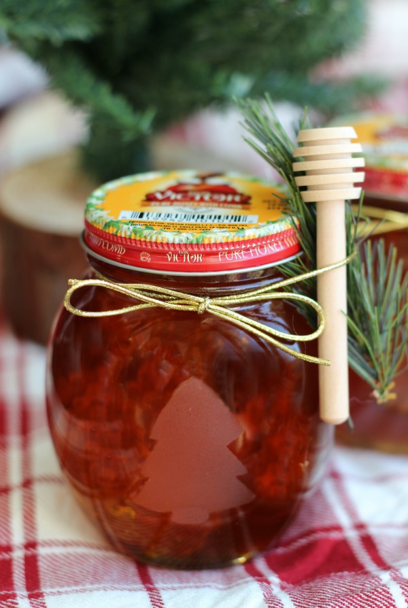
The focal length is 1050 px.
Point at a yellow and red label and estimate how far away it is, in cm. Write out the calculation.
Pixel: (190, 222)
Edges: (86, 220), (294, 228)
Size in the image = sqrt((294 - 86)^2 + (228 - 220)^2) = 208 px
Physical size: about 6.8 cm
Depth = focal length * physical size / size in the image = 1050 * 6.8 / 208 = 34.3 cm
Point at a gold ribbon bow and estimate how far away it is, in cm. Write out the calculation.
Pixel: (215, 305)
Edges: (66, 293), (323, 315)
Size in the image = sqrt((323 - 66)^2 + (315 - 293)^2) = 258 px
Physical size: about 8.2 cm
Depth = focal length * physical size / size in the image = 1050 * 8.2 / 258 = 33.4 cm
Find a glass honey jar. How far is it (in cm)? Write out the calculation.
Pixel: (185, 373)
Edges: (175, 171), (194, 566)
Size in the image = sqrt((194 - 175)^2 + (566 - 171)^2) = 395 px
Physical size: about 12.9 cm
Depth = focal length * physical size / size in the image = 1050 * 12.9 / 395 = 34.3 cm
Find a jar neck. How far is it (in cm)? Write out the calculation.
Pixel: (190, 280)
Edges: (92, 267), (279, 280)
Size in the image = sqrt((279 - 92)^2 + (280 - 267)^2) = 187 px
Physical size: about 6.0 cm
Depth = focal length * physical size / size in the image = 1050 * 6.0 / 187 = 33.7 cm
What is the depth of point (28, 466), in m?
0.432
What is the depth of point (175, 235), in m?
0.327
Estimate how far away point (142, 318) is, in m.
0.338
